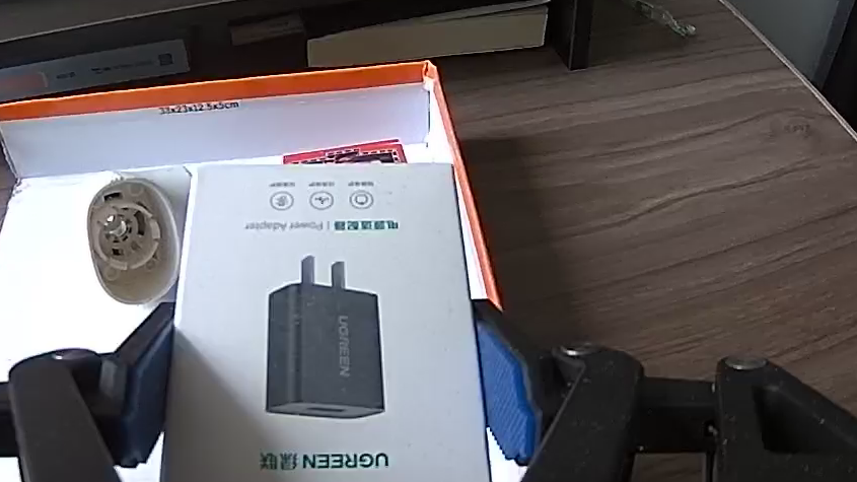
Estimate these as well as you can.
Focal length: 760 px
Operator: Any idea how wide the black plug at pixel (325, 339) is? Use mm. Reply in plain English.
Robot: A grasp on the black plug at pixel (325, 339) requires a jaw opening of about 19 mm.
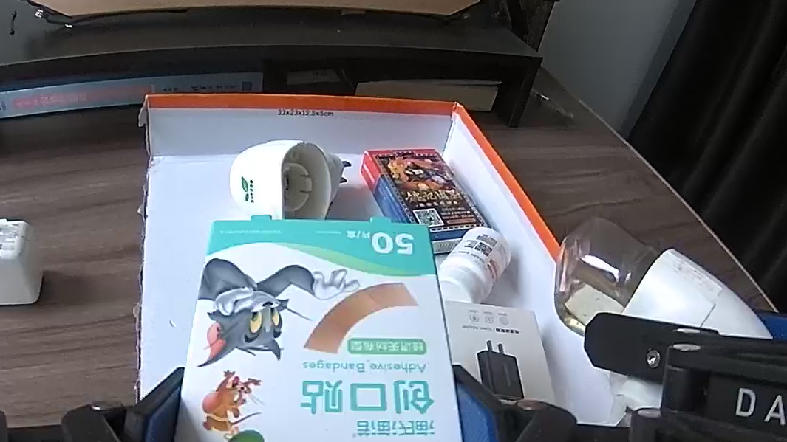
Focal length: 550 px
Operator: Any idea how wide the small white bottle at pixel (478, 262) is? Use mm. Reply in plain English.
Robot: A grasp on the small white bottle at pixel (478, 262) requires a jaw opening of about 30 mm.
